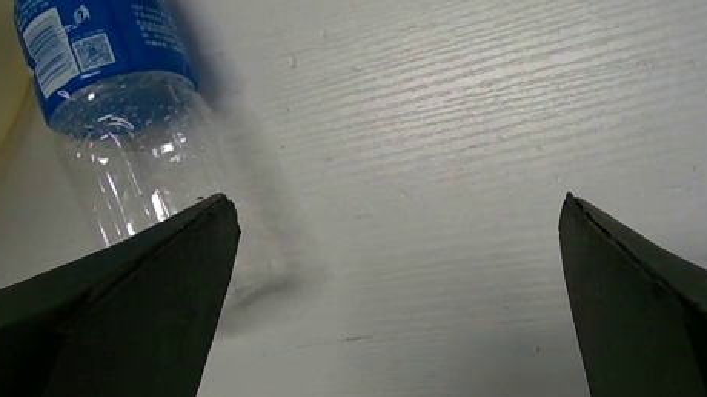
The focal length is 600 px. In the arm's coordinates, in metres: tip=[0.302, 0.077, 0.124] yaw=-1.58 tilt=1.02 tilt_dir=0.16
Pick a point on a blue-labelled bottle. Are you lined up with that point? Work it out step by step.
Blue-labelled bottle: pixel (126, 113)
Spot straight below the gripper: (478, 210)
Offset right in the picture ≈ -0.144 m
Offset up in the picture ≈ 0.041 m
Picture right, in the arm's axes = (cos(yaw), sin(yaw)) = (cos(-1.58), sin(-1.58)) = (-0.009, -1.000)
Picture up, in the arm's axes = (-sin(yaw), cos(yaw)) = (1.000, -0.009)
Move = offset right · picture right + offset up · picture up = -0.144 · (-0.009, -1.000) + 0.041 · (1.000, -0.009) = (0.042, 0.144) m
Target = tip + move = (0.302, 0.077) + (0.042, 0.144) = (0.344, 0.221) m
Distance to move = √(0.042² + 0.144²) = 0.150 m
Lined up (within 0.02 m)? 0.150 ≥ 0.02, so no
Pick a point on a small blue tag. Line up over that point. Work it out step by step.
Small blue tag: pixel (92, 13)
Spot straight below the gripper: (478, 210)
Offset right in the picture ≈ -0.151 m
Offset up in the picture ≈ 0.080 m
Picture right, in the arm's axes = (cos(yaw), sin(yaw)) = (cos(-1.58), sin(-1.58)) = (-0.009, -1.000)
Picture up, in the arm's axes = (-sin(yaw), cos(yaw)) = (1.000, -0.009)
Move = offset right · picture right + offset up · picture up = -0.151 · (-0.009, -1.000) + 0.080 · (1.000, -0.009) = (0.081, 0.150) m
Target = tip + move = (0.302, 0.077) + (0.081, 0.150) = (0.383, 0.227) m
Distance to move = √(0.081² + 0.150²) = 0.170 m
Already lined up (within 0.02 m)? 0.170 ≥ 0.02, so no
